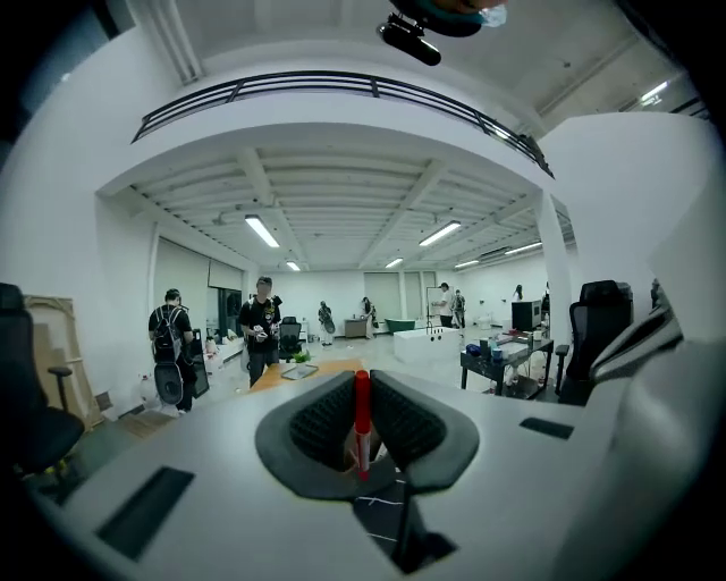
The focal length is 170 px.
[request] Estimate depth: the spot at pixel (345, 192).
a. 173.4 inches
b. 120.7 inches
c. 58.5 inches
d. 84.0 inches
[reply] d. 84.0 inches
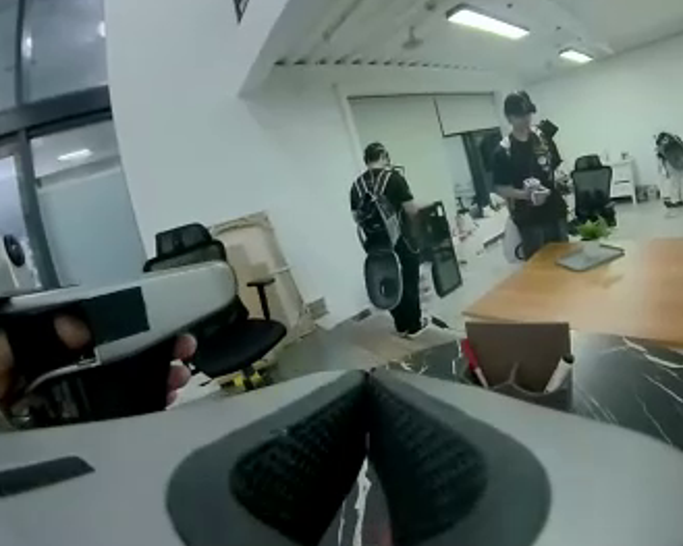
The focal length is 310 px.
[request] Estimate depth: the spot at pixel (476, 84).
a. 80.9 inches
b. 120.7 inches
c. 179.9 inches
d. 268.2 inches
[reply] c. 179.9 inches
